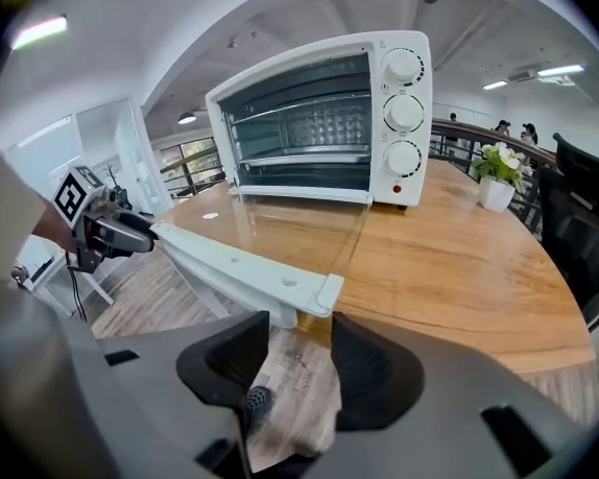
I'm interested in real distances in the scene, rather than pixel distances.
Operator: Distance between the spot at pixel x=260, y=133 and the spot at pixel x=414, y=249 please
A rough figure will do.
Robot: 469 millimetres
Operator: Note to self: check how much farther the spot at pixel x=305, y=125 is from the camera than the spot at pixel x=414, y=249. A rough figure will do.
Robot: 255 millimetres
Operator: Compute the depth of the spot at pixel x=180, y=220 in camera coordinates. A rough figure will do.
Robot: 361 millimetres
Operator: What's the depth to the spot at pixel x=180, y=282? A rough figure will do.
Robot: 1239 millimetres
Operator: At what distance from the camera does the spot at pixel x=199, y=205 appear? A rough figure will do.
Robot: 436 millimetres
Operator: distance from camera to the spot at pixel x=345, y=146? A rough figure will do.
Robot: 402 millimetres
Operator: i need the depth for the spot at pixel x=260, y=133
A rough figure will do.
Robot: 396 millimetres
